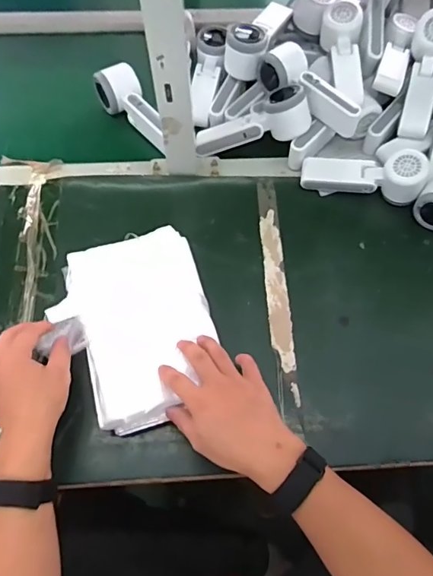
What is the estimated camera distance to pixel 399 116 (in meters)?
0.656

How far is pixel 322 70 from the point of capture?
689mm

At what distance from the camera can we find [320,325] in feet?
1.810

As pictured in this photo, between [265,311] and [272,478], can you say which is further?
[265,311]

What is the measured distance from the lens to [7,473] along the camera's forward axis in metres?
0.404

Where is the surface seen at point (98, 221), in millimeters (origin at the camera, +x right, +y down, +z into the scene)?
(-157, -87, 624)

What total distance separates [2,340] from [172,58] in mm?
345

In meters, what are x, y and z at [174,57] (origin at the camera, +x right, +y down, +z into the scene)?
(-0.043, -0.243, 0.509)

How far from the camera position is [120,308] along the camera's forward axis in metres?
0.530

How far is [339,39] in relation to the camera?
678 mm

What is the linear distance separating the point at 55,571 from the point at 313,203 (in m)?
0.530

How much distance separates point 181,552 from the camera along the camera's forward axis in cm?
75.4

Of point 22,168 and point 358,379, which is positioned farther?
point 22,168

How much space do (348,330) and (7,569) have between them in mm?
426

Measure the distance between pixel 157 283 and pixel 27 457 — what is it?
235 millimetres

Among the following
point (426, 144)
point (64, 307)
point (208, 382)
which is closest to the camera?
point (208, 382)

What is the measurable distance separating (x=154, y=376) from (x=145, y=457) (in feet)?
0.297

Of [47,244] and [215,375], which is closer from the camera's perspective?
[215,375]

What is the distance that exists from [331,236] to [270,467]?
13.37 inches

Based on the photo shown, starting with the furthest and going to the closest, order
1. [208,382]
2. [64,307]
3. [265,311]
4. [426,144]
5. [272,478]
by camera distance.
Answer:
[426,144]
[265,311]
[64,307]
[208,382]
[272,478]

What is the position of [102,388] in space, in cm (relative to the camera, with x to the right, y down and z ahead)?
(-12.1, 10.8, 47.9)

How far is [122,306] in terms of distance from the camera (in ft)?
1.744

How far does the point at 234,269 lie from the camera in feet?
1.940
